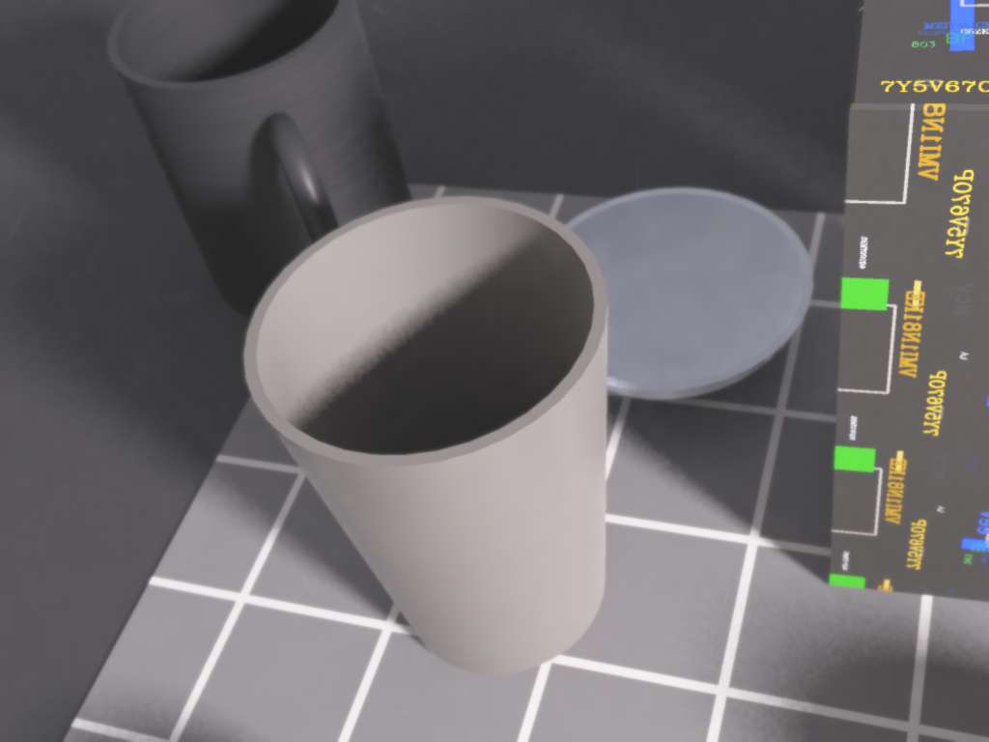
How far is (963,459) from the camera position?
30.0cm

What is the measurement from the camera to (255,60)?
0.468 meters

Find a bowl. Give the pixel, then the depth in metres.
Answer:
(693, 288), 0.434 metres

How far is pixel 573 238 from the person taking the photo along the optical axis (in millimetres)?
300

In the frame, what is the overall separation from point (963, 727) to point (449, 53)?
36.4 cm

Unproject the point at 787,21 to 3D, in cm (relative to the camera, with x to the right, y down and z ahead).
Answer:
(12.4, -14.8, 53.6)

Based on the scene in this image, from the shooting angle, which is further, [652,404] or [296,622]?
[652,404]

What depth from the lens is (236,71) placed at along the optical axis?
1.537 feet

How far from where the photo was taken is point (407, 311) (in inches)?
13.24

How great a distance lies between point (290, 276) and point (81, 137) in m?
0.307

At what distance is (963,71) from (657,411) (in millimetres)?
188

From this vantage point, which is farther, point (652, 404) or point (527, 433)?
point (652, 404)

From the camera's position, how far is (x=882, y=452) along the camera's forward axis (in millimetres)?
305

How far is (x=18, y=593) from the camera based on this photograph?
0.403 meters

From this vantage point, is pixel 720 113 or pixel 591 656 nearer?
pixel 591 656

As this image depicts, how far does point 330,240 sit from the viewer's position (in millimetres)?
314

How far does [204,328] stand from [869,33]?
0.962 ft

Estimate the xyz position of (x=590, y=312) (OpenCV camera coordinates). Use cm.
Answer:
(2.3, -1.4, 29.7)
